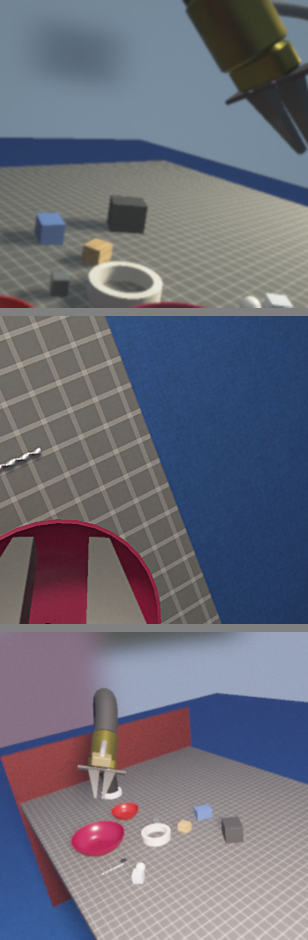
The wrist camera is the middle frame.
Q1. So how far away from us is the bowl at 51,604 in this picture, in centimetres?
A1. 34.8 centimetres

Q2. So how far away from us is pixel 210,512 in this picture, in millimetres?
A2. 1201 millimetres

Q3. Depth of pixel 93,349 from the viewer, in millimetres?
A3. 353 millimetres

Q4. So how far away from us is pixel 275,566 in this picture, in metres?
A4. 1.317 metres

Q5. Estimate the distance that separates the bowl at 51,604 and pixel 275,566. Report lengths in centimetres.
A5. 108.6 centimetres

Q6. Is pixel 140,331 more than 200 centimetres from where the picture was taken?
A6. No

